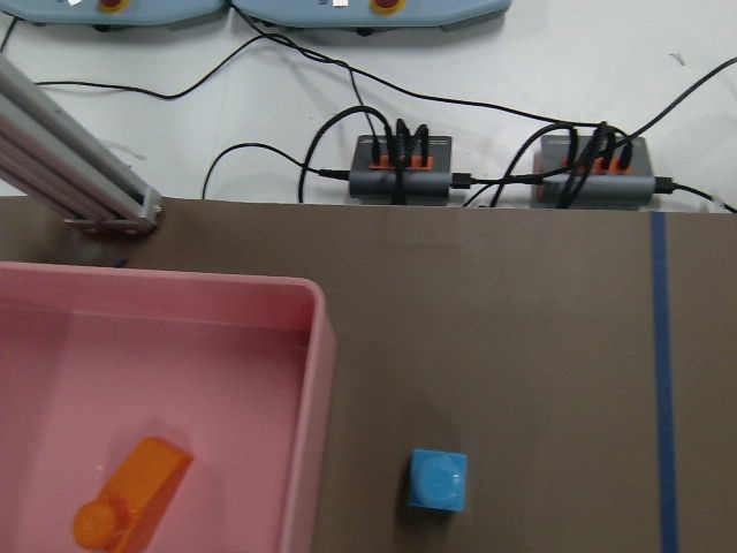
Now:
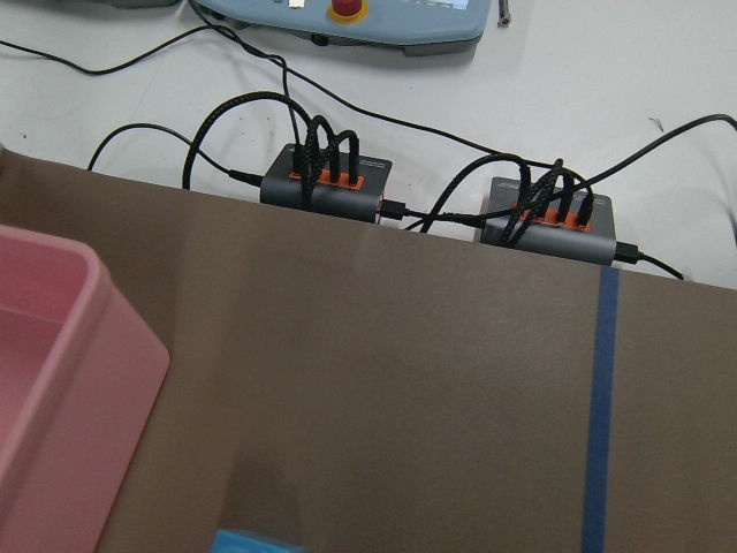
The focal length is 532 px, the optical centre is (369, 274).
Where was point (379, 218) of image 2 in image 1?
[451, 190]
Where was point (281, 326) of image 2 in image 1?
[411, 300]
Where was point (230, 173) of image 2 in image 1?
[320, 172]
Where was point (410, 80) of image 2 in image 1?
[450, 54]
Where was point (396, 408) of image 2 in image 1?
[510, 346]
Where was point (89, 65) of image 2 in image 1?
[165, 90]
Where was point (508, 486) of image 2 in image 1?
[602, 389]
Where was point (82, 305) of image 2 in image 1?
[318, 321]
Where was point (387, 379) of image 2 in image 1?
[499, 327]
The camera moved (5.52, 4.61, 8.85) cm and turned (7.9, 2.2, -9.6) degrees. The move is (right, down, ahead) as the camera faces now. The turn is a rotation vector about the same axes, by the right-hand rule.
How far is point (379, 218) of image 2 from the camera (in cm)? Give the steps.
Same point in image 1: (451, 190)
Lens distortion: small
Corrected for the turn = (451, 190) rotated by (-7.9, -2.2, 9.6) degrees = (436, 277)
Shift in y = 277 - 218 = 59 px
Pixels from centre = 277 - 274 = 3 px
Depth = (focal length * move down - pixels from centre * move ahead) / shift = (532 * 4.61 - 3 * 8.85) / 59 = (2452.52 - 26.55) / 59 = 2425.97 / 59 = 41.1 cm
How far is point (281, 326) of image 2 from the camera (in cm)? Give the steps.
Same point in image 1: (411, 300)
Lens distortion: small
Corrected for the turn = (411, 300) rotated by (-7.9, -2.2, 9.6) degrees = (380, 379)
Shift in x = 380 - 281 = 99 px
Pixels from centre = 380 - 369 = 11 px
Depth = (focal length * move right - pixels from centre * move ahead) / shift = (532 * 5.52 - 11 * 8.85) / 99 = (2936.64 - 97.35) / 99 = 2839.29 / 99 = 28.7 cm
